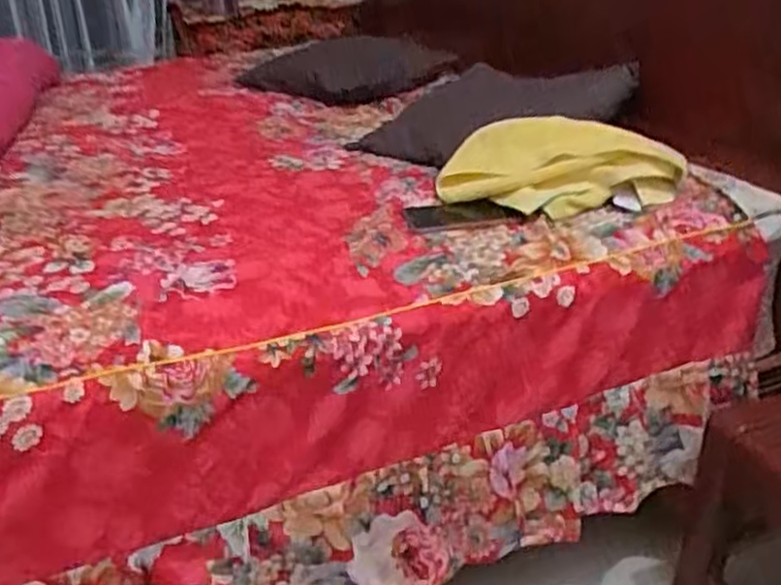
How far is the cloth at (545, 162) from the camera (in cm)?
111.1
